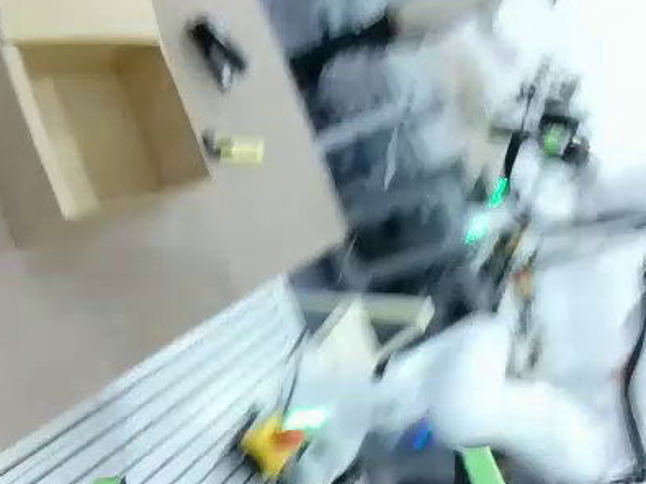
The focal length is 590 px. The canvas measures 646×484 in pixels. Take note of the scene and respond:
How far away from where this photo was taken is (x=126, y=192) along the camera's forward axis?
679mm

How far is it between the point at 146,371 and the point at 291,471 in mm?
340

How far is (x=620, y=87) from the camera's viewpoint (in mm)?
3709

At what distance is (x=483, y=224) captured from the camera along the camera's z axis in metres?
2.57

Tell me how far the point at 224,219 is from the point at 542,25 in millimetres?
3750

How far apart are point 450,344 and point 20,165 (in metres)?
0.71

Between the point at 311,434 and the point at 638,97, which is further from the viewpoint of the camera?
the point at 638,97

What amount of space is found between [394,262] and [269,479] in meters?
1.85

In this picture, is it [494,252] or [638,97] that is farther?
[638,97]

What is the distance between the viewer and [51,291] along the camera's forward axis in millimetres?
550

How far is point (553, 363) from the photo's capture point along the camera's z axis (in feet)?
8.17

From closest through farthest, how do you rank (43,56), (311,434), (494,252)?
(43,56) < (311,434) < (494,252)

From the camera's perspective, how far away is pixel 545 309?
8.653 feet

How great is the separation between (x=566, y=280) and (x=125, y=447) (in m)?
2.35

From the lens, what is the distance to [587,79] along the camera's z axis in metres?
3.80

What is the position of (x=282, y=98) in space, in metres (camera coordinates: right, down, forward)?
(-0.074, -0.269, 1.092)

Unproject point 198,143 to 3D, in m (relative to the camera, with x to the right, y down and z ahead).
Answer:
(-0.145, -0.119, 0.688)

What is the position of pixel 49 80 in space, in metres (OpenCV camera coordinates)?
(-0.308, -0.192, 0.615)

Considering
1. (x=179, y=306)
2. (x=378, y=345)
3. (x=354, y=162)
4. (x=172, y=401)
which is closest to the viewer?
(x=179, y=306)

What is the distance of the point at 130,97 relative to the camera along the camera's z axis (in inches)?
28.53

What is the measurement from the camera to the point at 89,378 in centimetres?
55.9

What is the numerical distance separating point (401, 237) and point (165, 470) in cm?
226.9
